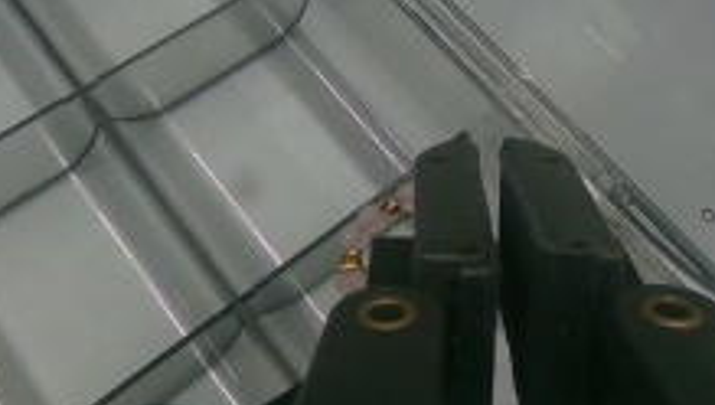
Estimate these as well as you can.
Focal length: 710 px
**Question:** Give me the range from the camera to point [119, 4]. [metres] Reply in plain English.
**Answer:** Somewhere near 0.191 m.

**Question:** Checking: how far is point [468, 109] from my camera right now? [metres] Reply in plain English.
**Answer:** About 0.150 m from the camera.

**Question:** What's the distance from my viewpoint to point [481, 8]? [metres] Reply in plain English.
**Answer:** I'd say 0.194 m.

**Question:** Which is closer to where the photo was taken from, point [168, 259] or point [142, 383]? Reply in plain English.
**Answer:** That's point [142, 383].

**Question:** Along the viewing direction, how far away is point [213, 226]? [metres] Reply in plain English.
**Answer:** It's about 0.168 m away.

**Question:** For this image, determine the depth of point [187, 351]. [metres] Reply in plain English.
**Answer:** About 0.148 m from the camera.

